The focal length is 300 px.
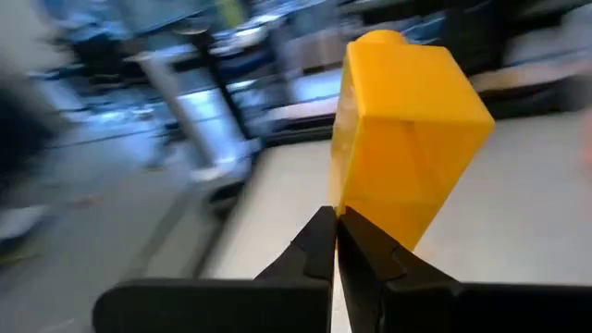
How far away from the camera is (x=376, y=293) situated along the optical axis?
2.42 inches

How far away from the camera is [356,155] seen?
0.276 ft

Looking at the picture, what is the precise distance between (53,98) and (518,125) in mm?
4286

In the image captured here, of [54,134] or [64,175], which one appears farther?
[54,134]

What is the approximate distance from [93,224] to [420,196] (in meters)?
2.701

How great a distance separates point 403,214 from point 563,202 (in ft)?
1.194

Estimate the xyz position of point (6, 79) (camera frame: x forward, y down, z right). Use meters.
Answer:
(3.080, -0.940, -3.027)

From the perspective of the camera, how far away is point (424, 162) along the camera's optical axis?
0.083 meters

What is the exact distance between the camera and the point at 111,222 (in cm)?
218.9

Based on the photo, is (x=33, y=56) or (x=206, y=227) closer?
(x=206, y=227)

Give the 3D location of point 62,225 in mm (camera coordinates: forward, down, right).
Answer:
(2371, 445, -1892)

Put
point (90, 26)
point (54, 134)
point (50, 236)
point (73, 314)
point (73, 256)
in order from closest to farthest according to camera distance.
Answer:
1. point (73, 314)
2. point (73, 256)
3. point (50, 236)
4. point (90, 26)
5. point (54, 134)

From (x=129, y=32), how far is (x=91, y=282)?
2.146 metres

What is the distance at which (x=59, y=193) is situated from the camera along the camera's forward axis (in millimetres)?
2834

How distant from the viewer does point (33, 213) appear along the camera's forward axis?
2.479m

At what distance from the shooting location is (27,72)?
3111 millimetres

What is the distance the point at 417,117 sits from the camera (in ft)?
0.243

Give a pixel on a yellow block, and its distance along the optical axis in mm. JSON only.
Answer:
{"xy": [407, 139], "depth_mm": 78}
